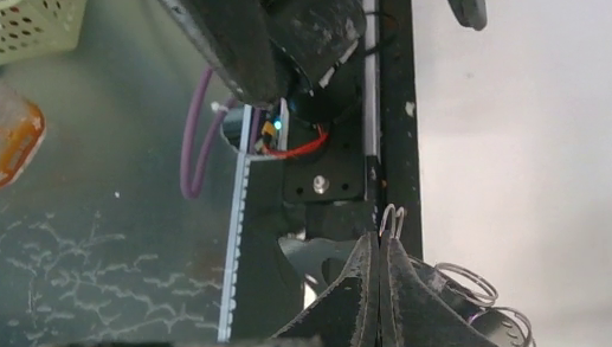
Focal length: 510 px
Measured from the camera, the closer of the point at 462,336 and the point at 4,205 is the point at 462,336.
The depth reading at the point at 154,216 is 19.0 inches.
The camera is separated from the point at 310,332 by 3.2 inches.
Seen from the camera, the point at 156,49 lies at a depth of 22.9 inches.
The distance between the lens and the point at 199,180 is 18.7 inches.
